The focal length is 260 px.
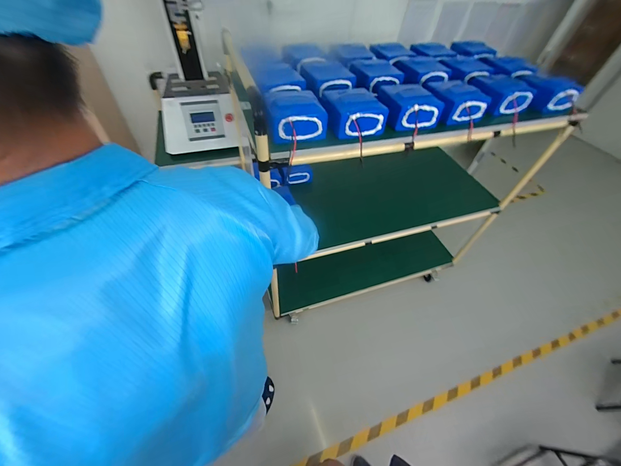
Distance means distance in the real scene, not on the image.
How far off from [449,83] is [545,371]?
4.818ft

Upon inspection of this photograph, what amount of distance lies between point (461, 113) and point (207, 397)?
93.0cm

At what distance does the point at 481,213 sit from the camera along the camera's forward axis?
4.258 ft

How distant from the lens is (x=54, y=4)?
14.1cm

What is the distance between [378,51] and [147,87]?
4.525 ft

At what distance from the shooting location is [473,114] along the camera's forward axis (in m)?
0.82

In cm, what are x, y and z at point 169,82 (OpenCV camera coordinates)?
(-63.5, -67.8, 118.3)

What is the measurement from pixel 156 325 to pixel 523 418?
1888 mm

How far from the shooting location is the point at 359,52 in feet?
3.28

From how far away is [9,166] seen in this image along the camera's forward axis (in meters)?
0.16

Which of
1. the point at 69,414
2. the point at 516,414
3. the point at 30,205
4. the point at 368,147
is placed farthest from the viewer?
the point at 516,414

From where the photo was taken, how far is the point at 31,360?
0.17 metres

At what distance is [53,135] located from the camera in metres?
0.17

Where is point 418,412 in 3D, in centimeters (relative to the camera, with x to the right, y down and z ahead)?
(49.9, 82.5, 121.2)

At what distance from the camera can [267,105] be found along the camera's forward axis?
0.68 m

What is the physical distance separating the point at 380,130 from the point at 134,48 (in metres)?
1.58

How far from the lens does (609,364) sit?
1.35 meters

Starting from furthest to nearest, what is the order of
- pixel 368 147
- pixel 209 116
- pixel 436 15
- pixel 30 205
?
pixel 436 15
pixel 209 116
pixel 368 147
pixel 30 205

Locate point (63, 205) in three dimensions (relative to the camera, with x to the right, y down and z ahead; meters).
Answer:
(-0.171, -0.019, 0.182)

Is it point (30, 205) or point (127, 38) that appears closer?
point (30, 205)

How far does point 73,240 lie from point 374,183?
1.49m

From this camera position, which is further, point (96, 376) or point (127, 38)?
point (127, 38)
